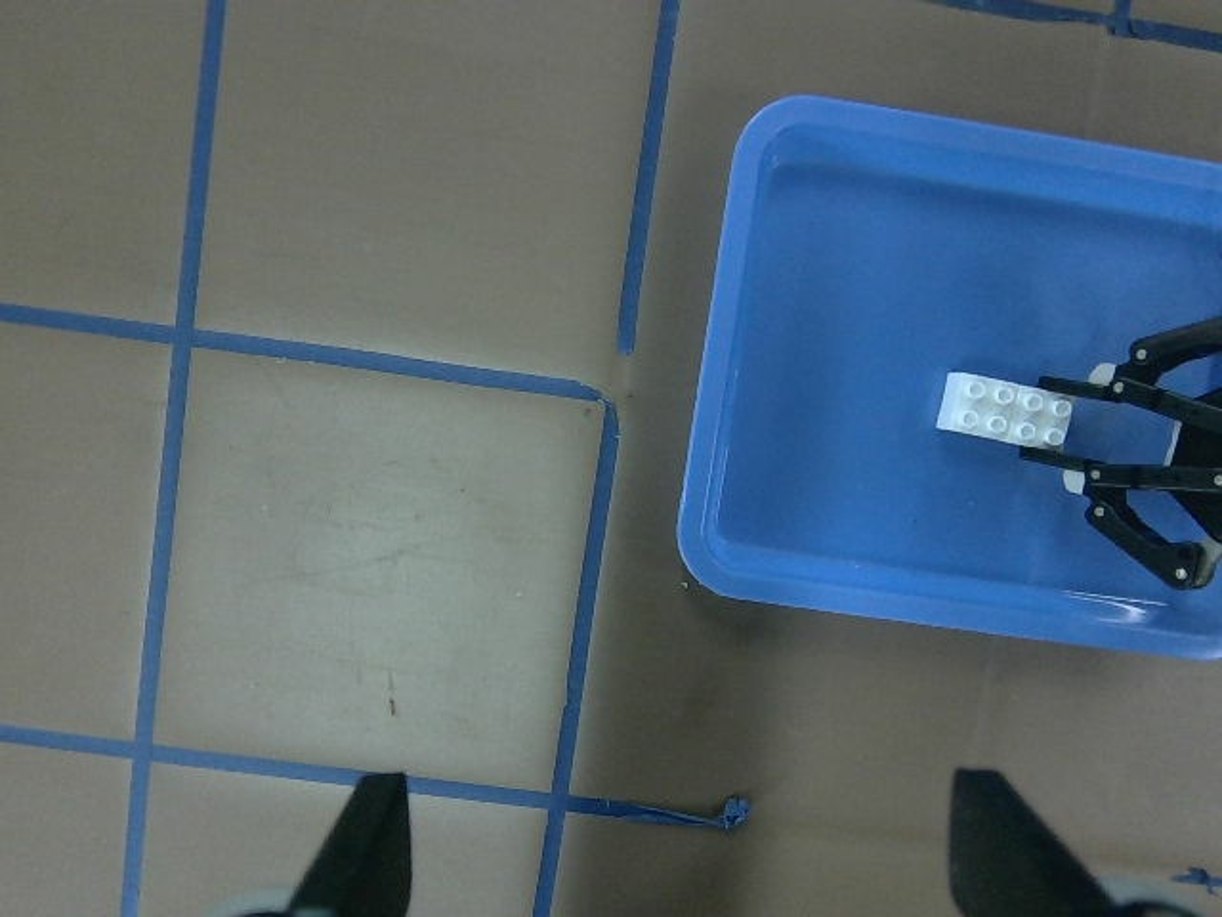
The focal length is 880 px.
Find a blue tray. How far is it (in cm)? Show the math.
Location: (902, 247)
Endpoints: (944, 625), (1015, 129)
Size in pixels = sqrt((1015 - 944)**2 + (625 - 129)**2) = 501 px
Real size ~ 26.6 cm
Distance from the camera = focal length * real size / size in pixels = 880 * 26.6 / 501 = 46.7 cm
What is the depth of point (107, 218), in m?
0.488
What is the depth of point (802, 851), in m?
0.528
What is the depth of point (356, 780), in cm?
51.9
